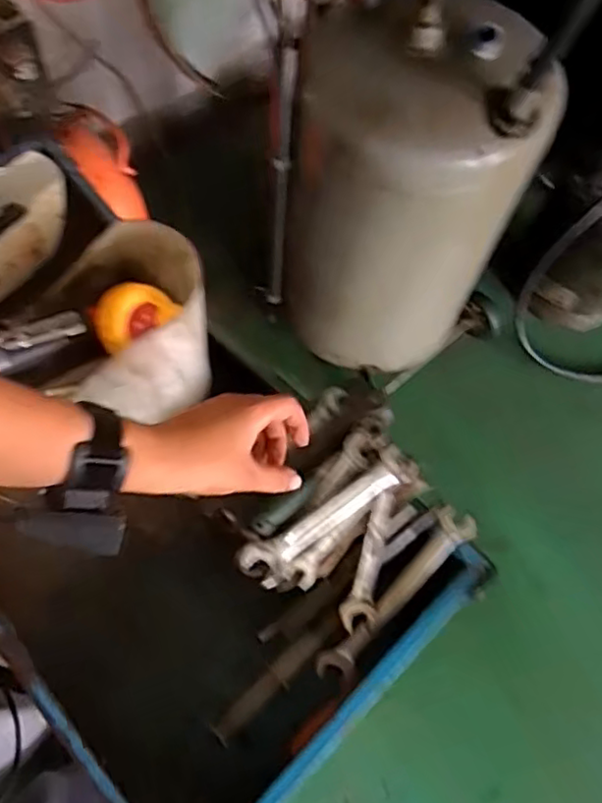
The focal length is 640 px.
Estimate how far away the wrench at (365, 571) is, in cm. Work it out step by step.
Edge pixels: (377, 496), (352, 634)
Actual size across the view ≈ 12.4 cm
Apparent size = √((377 − 352)² + (634 − 496)²) = 140 px
Distance from the camera = focal length × actual size / apparent size = 640 × 12.4 / 140 = 56.7 cm
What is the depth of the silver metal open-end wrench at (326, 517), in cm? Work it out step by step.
Edge pixels: (247, 575), (410, 466)
Actual size across the view ≈ 17.1 cm
Apparent size = √((410 − 247)² + (575 − 466)²) = 196 px
Distance from the camera = focal length × actual size / apparent size = 640 × 17.1 / 196 = 55.8 cm
